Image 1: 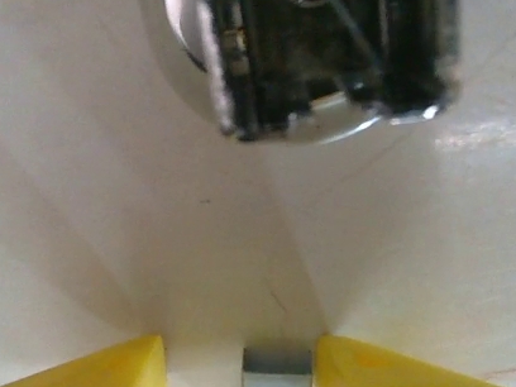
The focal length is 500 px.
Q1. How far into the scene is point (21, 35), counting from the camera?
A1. 2.6 inches

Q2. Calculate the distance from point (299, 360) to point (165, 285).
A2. 1.1 inches

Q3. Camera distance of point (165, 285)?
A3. 3.4 inches

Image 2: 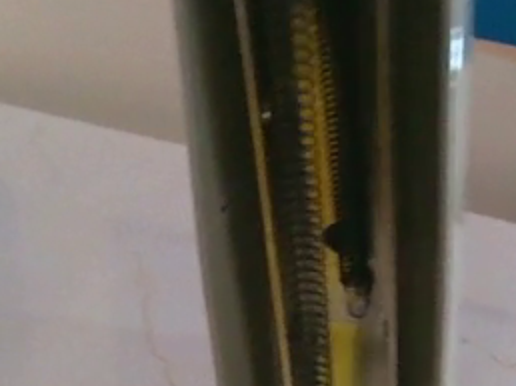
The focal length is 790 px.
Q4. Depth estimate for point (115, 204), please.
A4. 23.6 inches

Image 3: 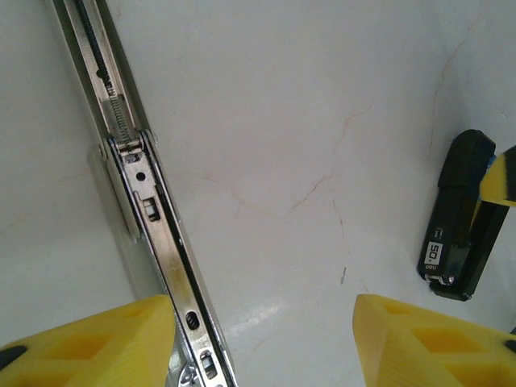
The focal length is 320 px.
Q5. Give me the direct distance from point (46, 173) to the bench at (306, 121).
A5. 6.2 inches

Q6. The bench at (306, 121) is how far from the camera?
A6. 8.7 inches

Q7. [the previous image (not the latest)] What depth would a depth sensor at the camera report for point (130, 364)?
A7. 17.5 inches

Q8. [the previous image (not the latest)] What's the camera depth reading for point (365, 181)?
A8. 2.7 inches

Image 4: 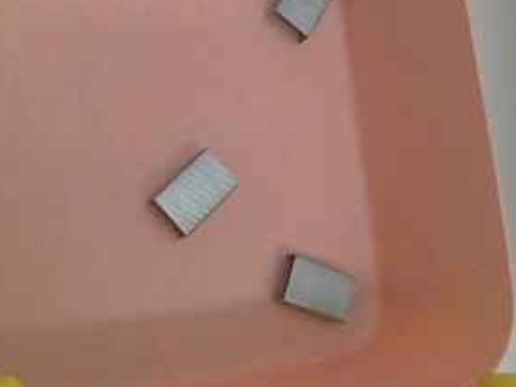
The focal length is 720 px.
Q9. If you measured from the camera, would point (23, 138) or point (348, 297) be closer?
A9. Point (23, 138)

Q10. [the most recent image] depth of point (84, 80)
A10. 6.7 inches

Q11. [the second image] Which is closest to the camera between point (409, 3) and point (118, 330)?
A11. Point (409, 3)

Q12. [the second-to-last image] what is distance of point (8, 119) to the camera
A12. 5.5 inches

